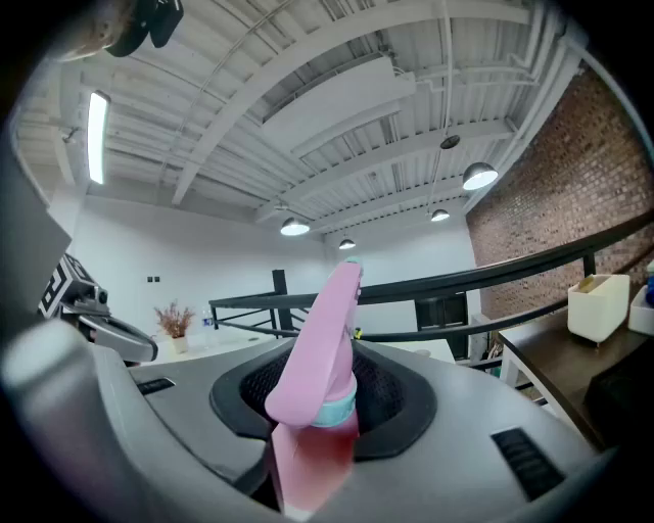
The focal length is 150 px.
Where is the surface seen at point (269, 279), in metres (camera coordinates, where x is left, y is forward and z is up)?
(1.558, 3.959, -0.482)

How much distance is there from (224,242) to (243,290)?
118.8 centimetres

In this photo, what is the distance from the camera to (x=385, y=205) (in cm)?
404.2

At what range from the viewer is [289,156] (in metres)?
2.261

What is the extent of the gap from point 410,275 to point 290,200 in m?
4.612

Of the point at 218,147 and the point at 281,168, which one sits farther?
the point at 281,168

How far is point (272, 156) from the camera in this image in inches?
85.66

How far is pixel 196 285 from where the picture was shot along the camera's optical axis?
250.3 centimetres

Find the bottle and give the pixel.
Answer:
(322, 347)

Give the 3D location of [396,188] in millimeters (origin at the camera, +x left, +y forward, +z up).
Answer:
(-1840, 3695, 1940)

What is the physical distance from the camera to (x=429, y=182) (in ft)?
11.349

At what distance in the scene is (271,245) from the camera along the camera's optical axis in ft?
13.586

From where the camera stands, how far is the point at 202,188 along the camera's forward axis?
2.395m

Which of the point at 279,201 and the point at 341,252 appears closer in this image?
the point at 279,201

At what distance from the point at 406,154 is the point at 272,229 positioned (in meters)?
3.665

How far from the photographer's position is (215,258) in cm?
286.9

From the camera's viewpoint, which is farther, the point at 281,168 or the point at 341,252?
the point at 341,252

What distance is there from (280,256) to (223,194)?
2214 mm
